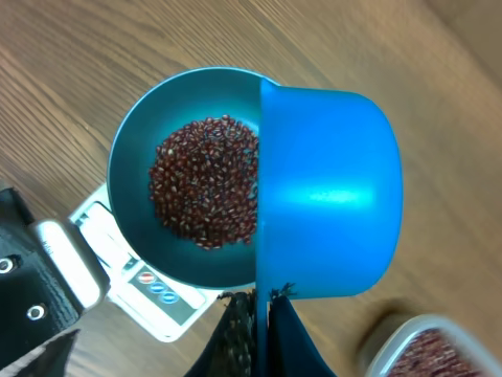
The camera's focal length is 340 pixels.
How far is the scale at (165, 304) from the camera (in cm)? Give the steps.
Real size ≈ 15.3 cm
Opposite edges: (74, 212), (194, 321)
Apparent size = sqrt((194 - 74)^2 + (321 - 212)^2) = 162 px
Depth = focal length * real size / apparent size = 340 * 15.3 / 162 = 32.1 cm
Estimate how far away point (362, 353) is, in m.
0.368
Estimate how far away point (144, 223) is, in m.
0.276
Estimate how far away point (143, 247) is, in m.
0.252
